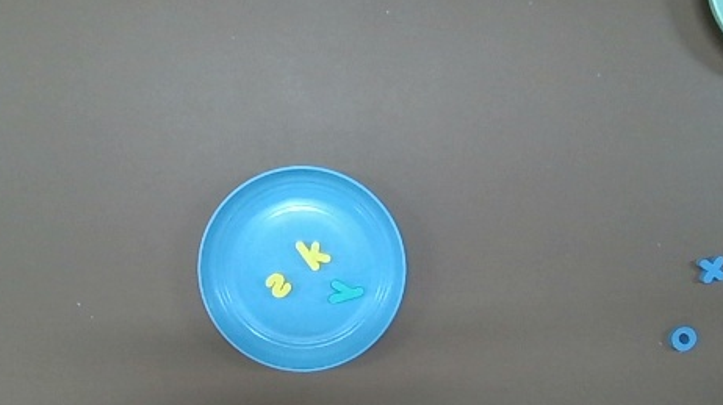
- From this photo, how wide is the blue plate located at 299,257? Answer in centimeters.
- 19.5 centimeters
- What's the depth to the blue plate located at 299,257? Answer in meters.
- It's about 0.592 meters away.
